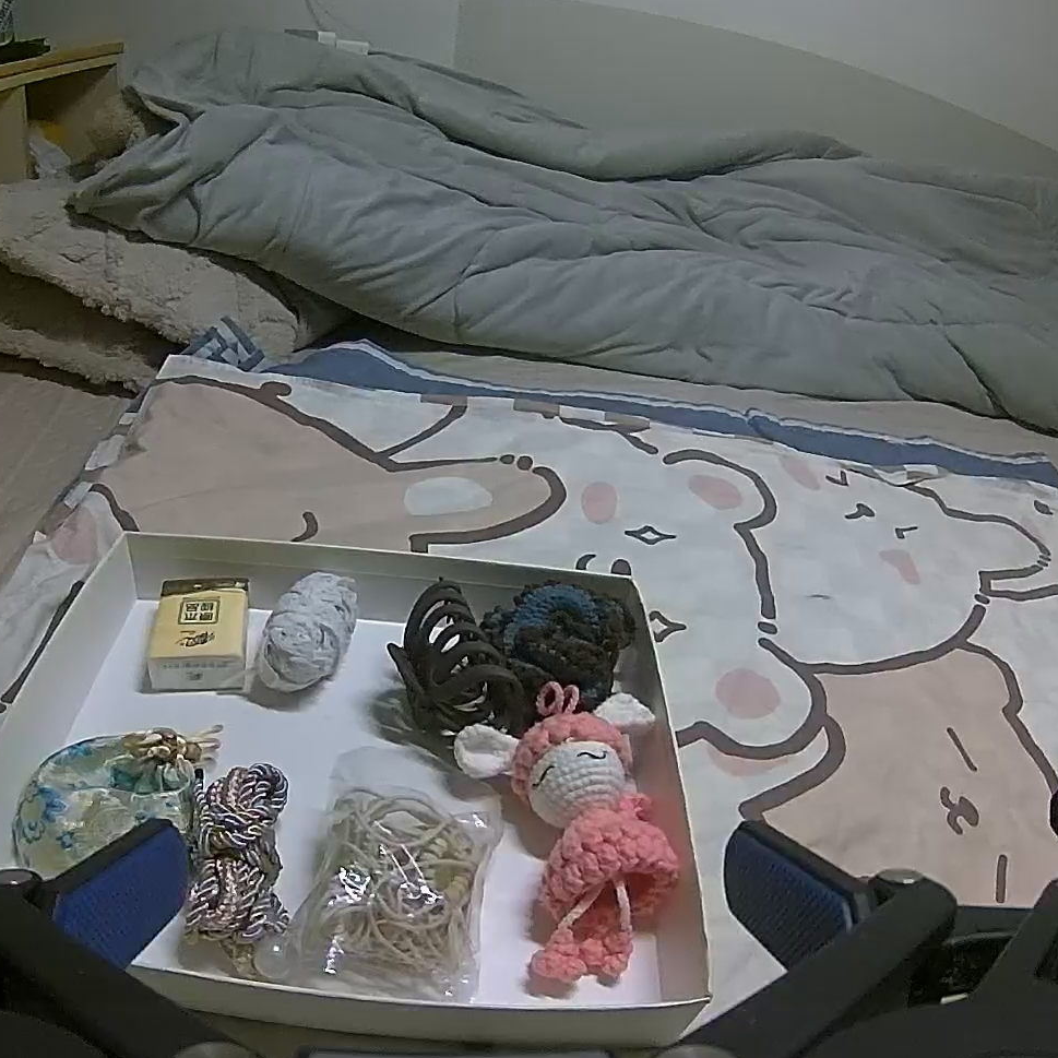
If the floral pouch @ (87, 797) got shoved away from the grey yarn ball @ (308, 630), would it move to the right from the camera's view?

no

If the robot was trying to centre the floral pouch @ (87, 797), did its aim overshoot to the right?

yes

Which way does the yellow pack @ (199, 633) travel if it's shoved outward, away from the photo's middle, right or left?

left

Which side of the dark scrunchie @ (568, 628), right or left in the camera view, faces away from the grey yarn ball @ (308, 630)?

right

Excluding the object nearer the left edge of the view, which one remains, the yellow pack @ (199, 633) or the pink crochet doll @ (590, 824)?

the pink crochet doll

